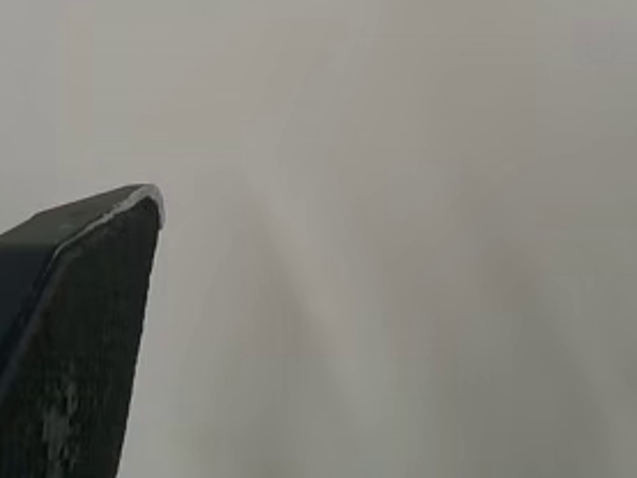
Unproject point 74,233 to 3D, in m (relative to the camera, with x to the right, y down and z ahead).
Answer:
(-0.021, -0.001, 0.081)

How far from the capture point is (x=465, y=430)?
0.14 metres

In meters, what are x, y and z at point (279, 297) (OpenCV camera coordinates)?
(-0.006, 0.009, 0.146)

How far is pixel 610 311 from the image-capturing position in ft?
0.46

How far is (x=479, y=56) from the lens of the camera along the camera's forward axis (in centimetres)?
15.2

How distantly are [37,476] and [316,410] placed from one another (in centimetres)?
7.5

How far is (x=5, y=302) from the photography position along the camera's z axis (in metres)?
0.07

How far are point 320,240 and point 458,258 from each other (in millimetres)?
22

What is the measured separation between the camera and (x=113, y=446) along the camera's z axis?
0.09 m

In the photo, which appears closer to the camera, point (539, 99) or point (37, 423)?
point (37, 423)

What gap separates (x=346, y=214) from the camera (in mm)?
148

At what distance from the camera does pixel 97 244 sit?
0.08m

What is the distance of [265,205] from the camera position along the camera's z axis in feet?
0.49

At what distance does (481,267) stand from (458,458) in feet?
0.10

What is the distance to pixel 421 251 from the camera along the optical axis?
5.75 inches

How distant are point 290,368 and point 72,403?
0.07 metres

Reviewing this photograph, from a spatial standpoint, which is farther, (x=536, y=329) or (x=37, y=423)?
(x=536, y=329)

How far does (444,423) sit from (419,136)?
0.150 ft

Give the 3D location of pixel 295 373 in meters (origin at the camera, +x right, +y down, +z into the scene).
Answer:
(-0.003, 0.020, 0.143)
